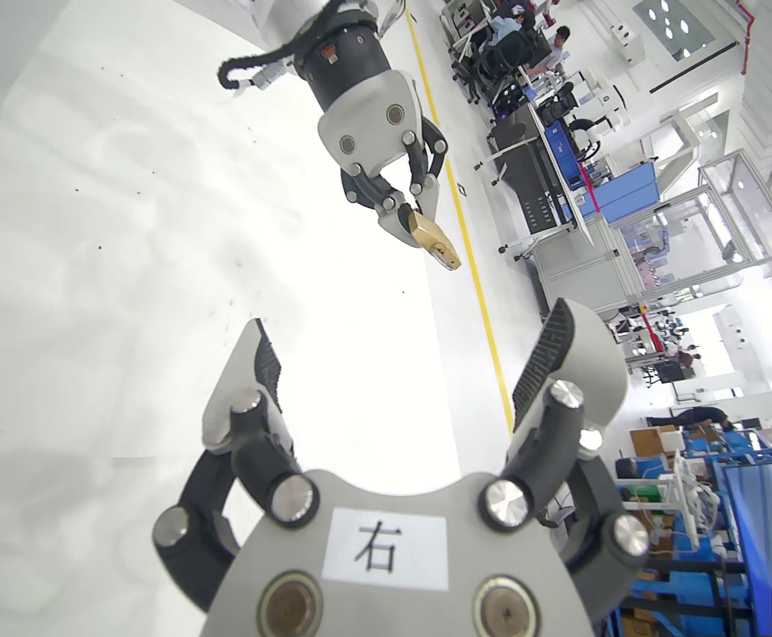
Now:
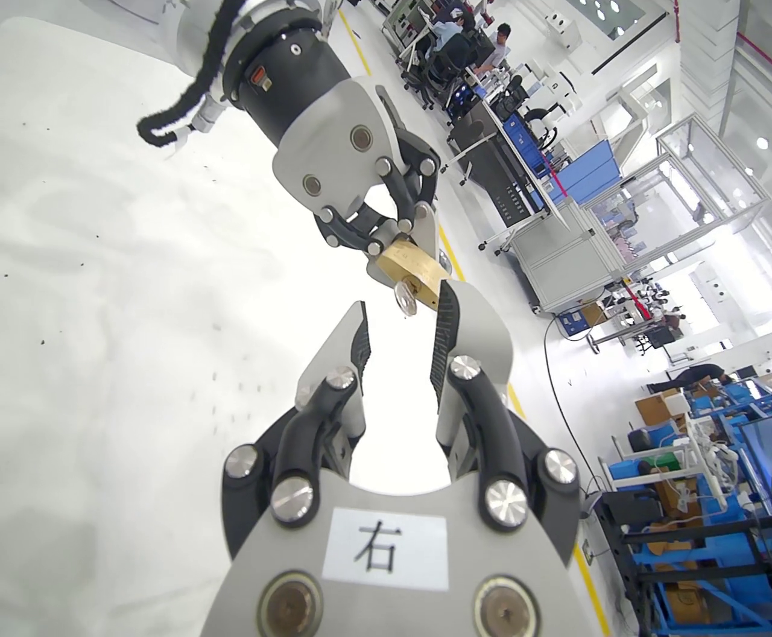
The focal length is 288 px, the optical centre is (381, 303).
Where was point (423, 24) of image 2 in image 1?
[482, 16]
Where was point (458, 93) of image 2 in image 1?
[507, 91]
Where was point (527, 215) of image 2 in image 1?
[553, 225]
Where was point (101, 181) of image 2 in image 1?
[161, 127]
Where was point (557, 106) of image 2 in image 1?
[604, 119]
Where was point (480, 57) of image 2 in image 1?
[535, 57]
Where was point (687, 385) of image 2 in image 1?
[688, 425]
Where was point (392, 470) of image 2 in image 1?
[366, 413]
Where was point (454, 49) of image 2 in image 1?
[509, 46]
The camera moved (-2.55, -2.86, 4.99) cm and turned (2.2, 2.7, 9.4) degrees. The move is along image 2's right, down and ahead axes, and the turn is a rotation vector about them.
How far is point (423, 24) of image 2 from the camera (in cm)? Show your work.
In image 1: (482, 16)
Lens distortion: too large to triangulate
Depth: about 403.6 cm
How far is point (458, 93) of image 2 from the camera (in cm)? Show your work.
In image 1: (507, 91)
Lens distortion: too large to triangulate
Depth: about 454.3 cm
